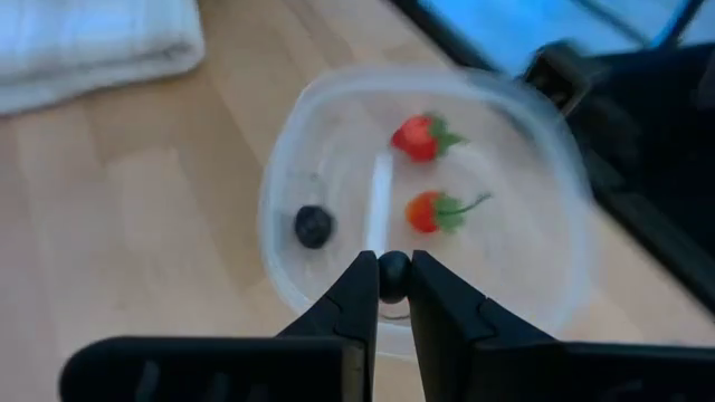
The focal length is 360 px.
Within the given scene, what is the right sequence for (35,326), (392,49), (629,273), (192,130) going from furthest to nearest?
(392,49), (192,130), (629,273), (35,326)

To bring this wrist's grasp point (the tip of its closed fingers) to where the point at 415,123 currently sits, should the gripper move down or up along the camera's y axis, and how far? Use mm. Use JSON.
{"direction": "up", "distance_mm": 73}

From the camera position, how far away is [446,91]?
28.8 centimetres

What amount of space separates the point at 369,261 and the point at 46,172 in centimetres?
26.3

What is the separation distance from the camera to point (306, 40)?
320 mm

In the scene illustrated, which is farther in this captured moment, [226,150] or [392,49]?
[392,49]

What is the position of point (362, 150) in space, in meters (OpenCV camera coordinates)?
(0.001, -0.039, 0.258)

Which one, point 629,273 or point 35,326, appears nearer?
point 35,326

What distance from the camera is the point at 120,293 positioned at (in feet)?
0.675

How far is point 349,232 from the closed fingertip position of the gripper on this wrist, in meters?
0.117

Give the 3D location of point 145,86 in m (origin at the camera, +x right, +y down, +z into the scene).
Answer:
(-0.171, -0.094, 0.285)

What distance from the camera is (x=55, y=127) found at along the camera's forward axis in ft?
0.857

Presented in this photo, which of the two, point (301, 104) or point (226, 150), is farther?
point (301, 104)

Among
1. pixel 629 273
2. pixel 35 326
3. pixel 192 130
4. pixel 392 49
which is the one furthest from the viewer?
pixel 392 49

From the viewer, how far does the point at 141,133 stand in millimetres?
262

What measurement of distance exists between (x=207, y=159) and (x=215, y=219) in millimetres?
50

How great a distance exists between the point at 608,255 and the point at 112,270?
0.306 m

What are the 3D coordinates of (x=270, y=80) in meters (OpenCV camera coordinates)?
(-0.073, -0.101, 0.293)

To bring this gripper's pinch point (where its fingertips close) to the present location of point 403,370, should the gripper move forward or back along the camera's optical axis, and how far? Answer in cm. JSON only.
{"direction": "forward", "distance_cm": 8.3}

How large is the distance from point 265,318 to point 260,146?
0.401 ft

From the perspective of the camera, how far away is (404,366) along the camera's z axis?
19.3cm

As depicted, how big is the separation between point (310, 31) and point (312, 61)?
0.134ft

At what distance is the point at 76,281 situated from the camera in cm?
20.8

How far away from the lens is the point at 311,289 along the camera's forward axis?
211 millimetres

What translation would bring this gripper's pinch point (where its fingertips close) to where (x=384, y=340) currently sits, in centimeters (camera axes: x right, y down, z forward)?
(0.3, 5.5, 8.8)

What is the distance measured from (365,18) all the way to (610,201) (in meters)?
0.258

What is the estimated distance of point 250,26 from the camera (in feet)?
1.071
